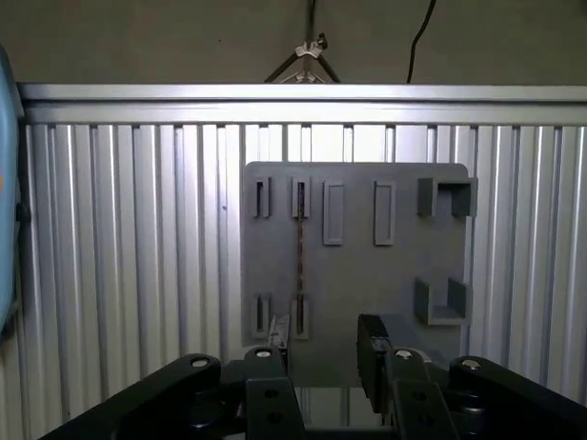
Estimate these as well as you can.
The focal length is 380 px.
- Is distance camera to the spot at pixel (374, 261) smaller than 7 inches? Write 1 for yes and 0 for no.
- 0
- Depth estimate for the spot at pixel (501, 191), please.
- approx. 14.0 inches
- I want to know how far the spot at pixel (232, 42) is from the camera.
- approx. 43.0 inches
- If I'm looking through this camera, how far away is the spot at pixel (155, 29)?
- approx. 43.1 inches
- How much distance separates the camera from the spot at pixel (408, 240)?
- approx. 13.8 inches
